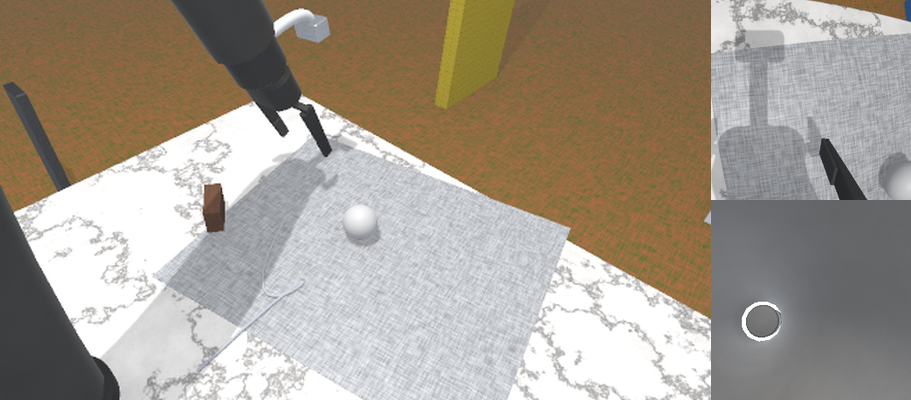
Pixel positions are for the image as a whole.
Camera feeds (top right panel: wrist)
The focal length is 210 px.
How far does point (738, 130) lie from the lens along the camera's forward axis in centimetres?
16.9

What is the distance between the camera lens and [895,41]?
215mm

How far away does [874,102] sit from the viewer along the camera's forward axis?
0.206 meters

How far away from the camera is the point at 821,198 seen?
7.55 inches

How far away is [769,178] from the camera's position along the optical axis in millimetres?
177

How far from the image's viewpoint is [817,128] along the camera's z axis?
0.620 feet

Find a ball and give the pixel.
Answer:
(904, 180)

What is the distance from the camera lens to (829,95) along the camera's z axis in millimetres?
192

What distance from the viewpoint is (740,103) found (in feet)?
0.557
